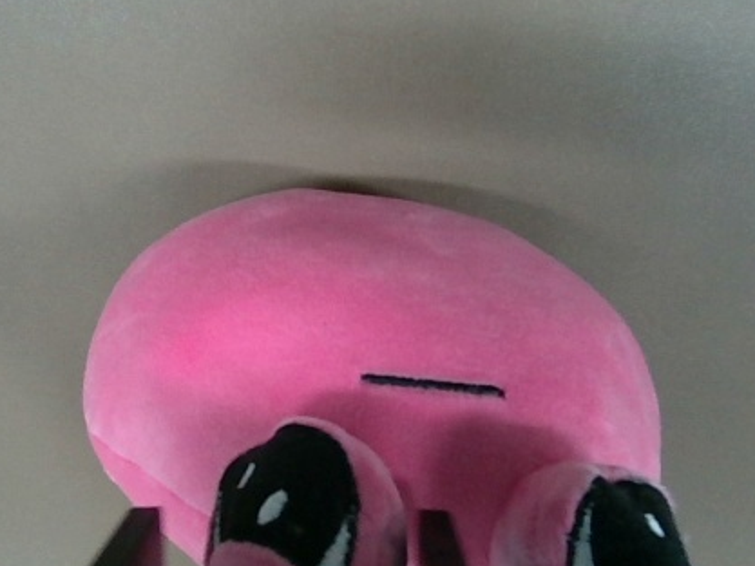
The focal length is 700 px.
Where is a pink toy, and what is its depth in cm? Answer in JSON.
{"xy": [323, 364], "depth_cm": 17.5}
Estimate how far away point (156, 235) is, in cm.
28.8
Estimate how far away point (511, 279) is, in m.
0.191
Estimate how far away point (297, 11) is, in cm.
25.4
